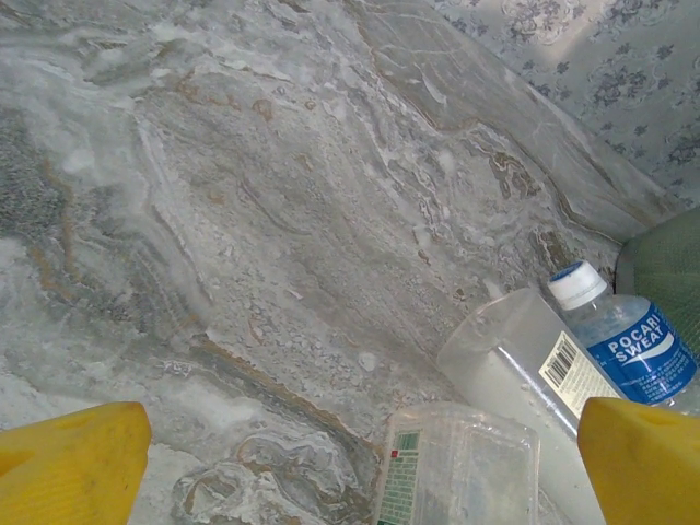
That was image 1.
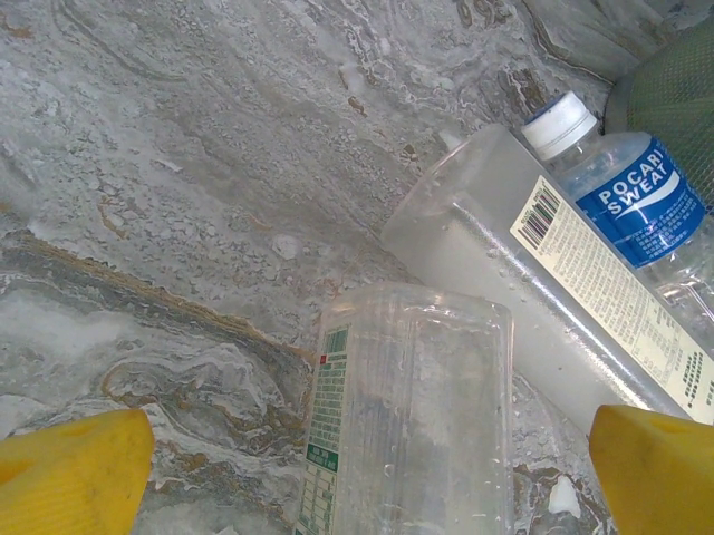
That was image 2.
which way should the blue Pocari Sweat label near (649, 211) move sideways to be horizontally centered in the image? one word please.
left
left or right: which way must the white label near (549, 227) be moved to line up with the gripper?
left
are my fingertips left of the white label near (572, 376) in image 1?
yes
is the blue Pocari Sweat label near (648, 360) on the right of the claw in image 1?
yes
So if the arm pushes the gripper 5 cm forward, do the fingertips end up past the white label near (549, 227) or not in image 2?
no
